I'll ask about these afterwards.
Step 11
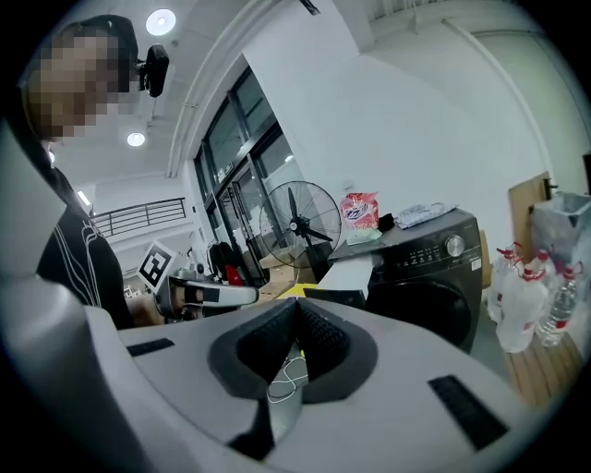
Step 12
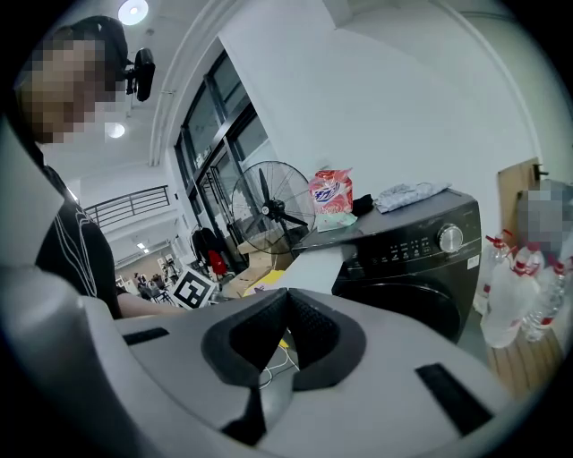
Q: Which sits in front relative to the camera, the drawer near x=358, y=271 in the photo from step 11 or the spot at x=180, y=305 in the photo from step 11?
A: the spot at x=180, y=305 in the photo from step 11
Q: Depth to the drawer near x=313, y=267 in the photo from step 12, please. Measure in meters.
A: 0.391 meters
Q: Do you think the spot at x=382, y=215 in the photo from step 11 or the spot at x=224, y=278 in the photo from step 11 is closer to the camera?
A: the spot at x=382, y=215 in the photo from step 11
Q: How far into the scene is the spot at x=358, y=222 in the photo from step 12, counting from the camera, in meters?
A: 0.460 meters
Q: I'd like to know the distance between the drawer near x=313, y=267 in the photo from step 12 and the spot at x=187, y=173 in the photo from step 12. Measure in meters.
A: 4.871 meters
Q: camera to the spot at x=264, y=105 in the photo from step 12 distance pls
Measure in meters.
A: 1.136 meters
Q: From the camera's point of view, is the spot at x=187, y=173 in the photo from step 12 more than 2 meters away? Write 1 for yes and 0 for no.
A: 1
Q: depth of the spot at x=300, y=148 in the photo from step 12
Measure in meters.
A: 1.124 meters
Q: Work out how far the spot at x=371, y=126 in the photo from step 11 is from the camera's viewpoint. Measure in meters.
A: 0.918 meters
